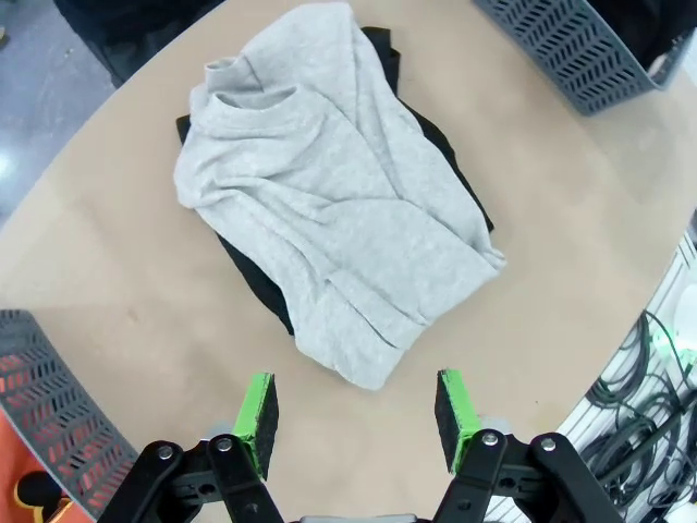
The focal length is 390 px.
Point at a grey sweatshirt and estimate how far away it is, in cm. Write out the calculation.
Pixel: (338, 218)
Edges: (248, 256), (427, 138)
Size in the image = sqrt((427 - 248)^2 + (256 - 138)^2) = 214 px
True size ≈ 17.6 cm
Depth = focal length * true size / size in the image = 390 * 17.6 / 214 = 32.1 cm
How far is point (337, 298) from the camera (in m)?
0.30
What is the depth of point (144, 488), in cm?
8.0
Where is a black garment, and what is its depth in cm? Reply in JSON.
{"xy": [252, 277], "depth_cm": 31.8}
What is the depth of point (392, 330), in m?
0.31
